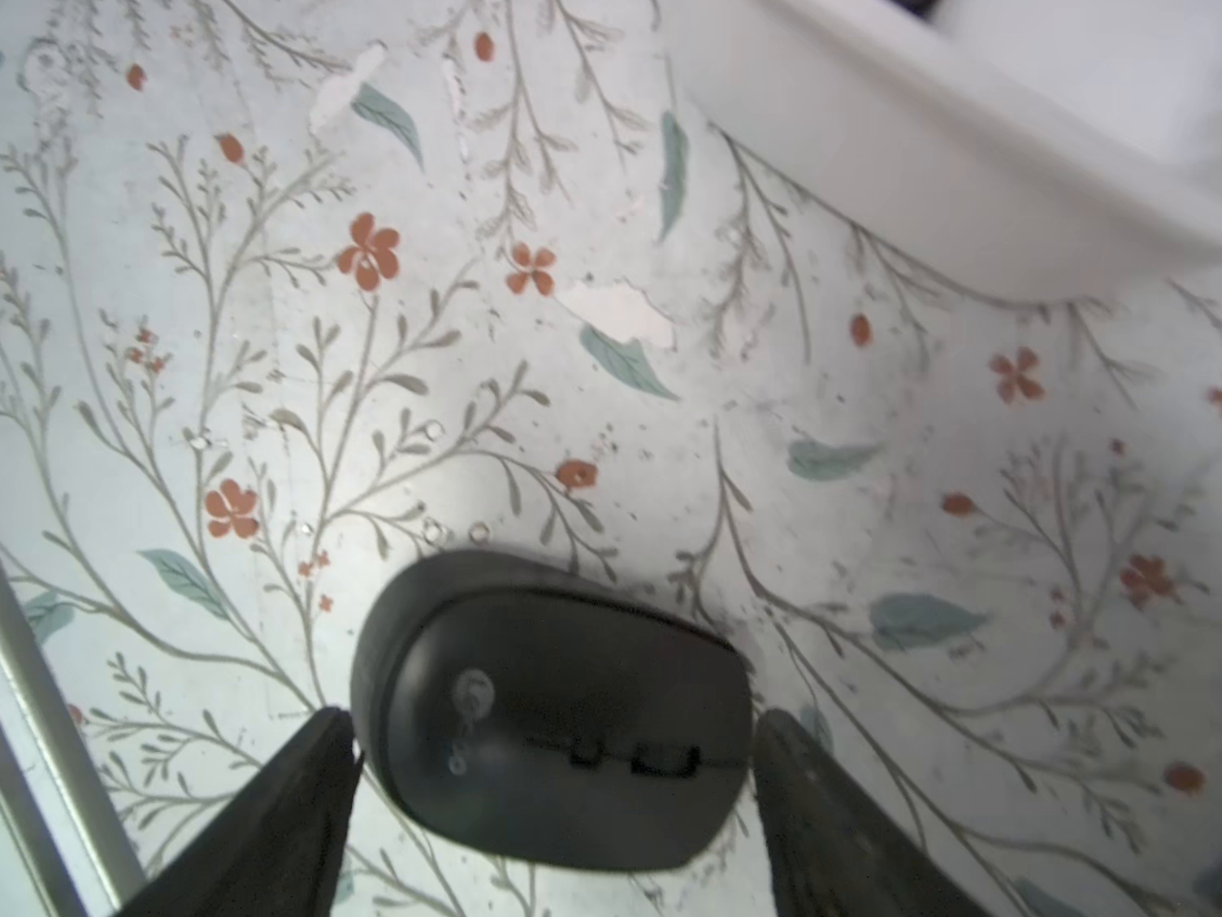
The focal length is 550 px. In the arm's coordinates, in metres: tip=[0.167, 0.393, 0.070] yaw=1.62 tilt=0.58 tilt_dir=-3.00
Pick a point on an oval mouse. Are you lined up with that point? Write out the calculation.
Oval mouse: pixel (540, 658)
Spot straight below the gripper: (562, 699)
Error right in the picture: about -0.005 m
Error up in the picture: about 0.007 m
Picture right, in the arm's axes = (cos(yaw), sin(yaw)) = (cos(1.62), sin(1.62)) = (-0.049, 0.999)
Picture up, in the arm's axes = (-sin(yaw), cos(yaw)) = (-0.999, -0.049)
Move = error right * picture right + error up * picture up = -0.005 * (-0.049, 0.999) + 0.007 * (-0.999, -0.049) = (-0.007, -0.005) m
Target = tip + move = (0.167, 0.393) + (-0.007, -0.005) = (0.160, 0.388) m
Length of the move = sqrt((-0.007)^2 + (-0.005)^2) = 0.009 m
Lined up (within 0.02 m)? 0.009 < 0.02, so yes
